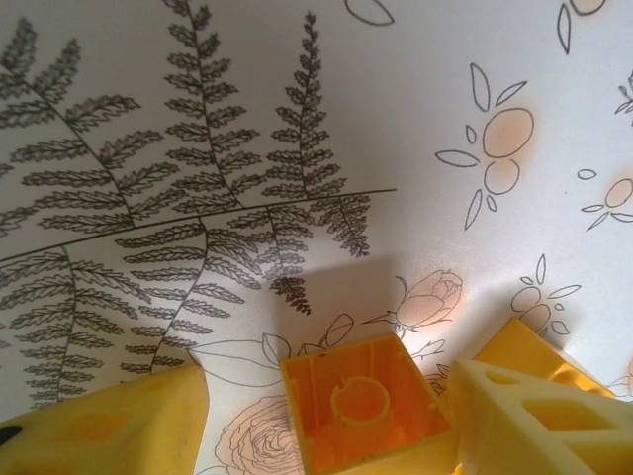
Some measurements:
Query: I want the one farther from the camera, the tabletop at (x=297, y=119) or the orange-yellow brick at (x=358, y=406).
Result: The orange-yellow brick lies farther out.
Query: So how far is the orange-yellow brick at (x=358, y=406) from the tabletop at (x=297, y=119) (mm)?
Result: approx 71 mm
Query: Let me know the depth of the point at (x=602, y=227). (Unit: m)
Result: About 0.105 m from the camera.
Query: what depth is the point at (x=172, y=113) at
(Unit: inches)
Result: 2.6 in or so.
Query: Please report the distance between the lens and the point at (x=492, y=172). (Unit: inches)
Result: That's 3.5 in.
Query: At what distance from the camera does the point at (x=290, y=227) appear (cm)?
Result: 8.1 cm.
